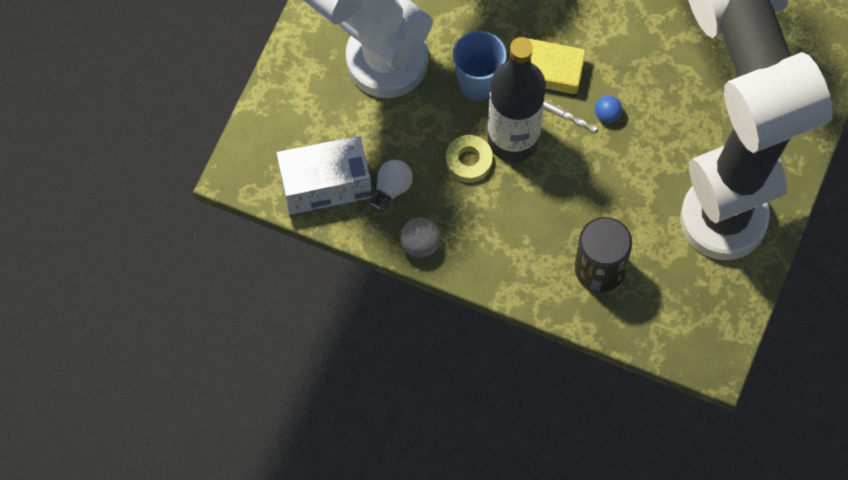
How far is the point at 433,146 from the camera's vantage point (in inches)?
131.77

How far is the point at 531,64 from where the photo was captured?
3.11 m

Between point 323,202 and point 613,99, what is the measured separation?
1.463ft

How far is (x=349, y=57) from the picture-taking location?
336.0cm

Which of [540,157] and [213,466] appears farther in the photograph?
[213,466]

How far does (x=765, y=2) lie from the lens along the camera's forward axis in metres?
2.93

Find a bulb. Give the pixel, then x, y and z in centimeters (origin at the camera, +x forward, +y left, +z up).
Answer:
(390, 184), at (327.9, 4.8, 7.9)

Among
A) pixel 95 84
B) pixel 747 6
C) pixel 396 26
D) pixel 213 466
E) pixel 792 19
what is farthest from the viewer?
pixel 95 84

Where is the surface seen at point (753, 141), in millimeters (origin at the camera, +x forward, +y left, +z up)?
(2848, -408, 122)

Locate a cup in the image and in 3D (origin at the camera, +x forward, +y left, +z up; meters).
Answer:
(477,62), at (3.375, -0.078, 0.260)

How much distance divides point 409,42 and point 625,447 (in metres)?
1.15

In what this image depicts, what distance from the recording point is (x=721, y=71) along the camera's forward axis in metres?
3.39

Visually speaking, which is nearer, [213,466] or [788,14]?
[788,14]

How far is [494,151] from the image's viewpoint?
333.2 centimetres

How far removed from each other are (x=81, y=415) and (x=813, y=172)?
148.4cm

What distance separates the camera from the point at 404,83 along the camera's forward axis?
3.35m

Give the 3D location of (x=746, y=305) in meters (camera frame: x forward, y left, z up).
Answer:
(3.258, -0.456, -0.093)

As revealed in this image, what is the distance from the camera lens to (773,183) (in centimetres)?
312.2

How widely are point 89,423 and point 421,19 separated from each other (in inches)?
49.28
